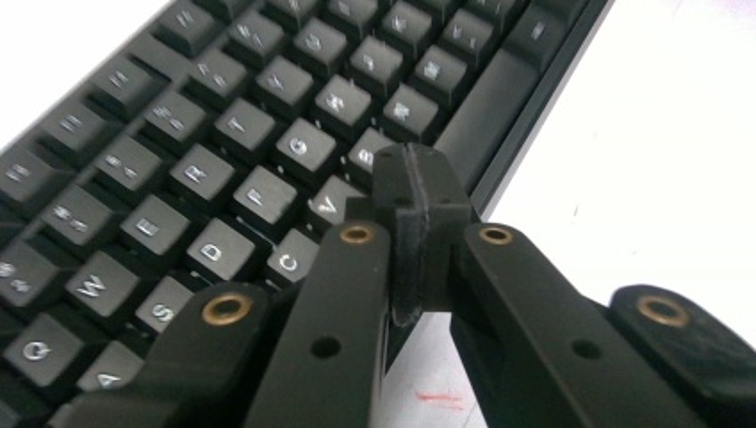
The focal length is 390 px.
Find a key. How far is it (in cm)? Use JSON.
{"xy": [262, 205], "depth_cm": 10.7}
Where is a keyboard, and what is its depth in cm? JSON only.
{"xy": [182, 175], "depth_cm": 10.8}
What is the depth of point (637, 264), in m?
0.127
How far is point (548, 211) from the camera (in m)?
0.132
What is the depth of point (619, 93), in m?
0.149
